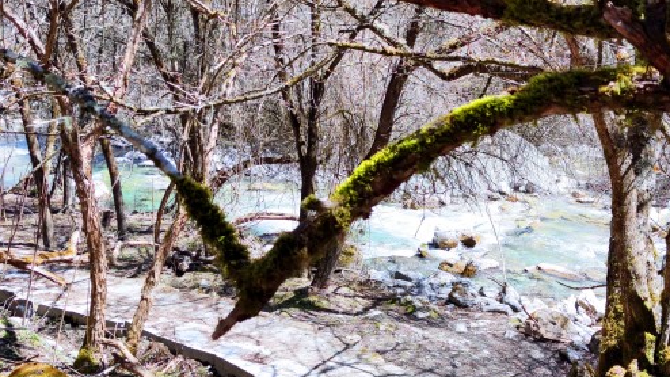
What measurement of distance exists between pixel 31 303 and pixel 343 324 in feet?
10.7

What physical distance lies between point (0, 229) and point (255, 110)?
3810 millimetres

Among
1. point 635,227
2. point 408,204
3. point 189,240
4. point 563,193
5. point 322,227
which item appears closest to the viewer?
point 322,227

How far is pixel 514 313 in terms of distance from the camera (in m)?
10.7

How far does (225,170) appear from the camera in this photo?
30.7 ft

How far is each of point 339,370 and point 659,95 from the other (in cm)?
559

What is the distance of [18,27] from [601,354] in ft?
14.7

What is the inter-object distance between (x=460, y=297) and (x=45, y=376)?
6203 millimetres

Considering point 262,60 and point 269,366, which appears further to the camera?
point 262,60

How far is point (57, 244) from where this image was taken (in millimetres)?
11566

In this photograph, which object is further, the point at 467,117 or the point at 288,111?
the point at 288,111

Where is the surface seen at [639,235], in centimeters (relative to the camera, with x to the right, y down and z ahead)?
(199, 31, 503)

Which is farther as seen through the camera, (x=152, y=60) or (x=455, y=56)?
(x=152, y=60)

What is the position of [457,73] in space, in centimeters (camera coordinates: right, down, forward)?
(88, -81, 557)

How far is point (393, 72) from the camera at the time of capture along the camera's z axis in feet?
29.7

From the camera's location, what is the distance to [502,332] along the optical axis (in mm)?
9624

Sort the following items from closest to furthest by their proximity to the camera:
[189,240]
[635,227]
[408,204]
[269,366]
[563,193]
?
1. [635,227]
2. [269,366]
3. [189,240]
4. [408,204]
5. [563,193]

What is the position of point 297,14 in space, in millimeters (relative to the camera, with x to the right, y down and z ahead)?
(-429, -2078, 9484)

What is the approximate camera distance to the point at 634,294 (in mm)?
4911

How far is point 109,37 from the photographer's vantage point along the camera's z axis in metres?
11.9

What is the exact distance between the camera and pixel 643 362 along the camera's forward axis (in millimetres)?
4840

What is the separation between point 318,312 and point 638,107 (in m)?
7.43

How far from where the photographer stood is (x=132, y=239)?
12.2m
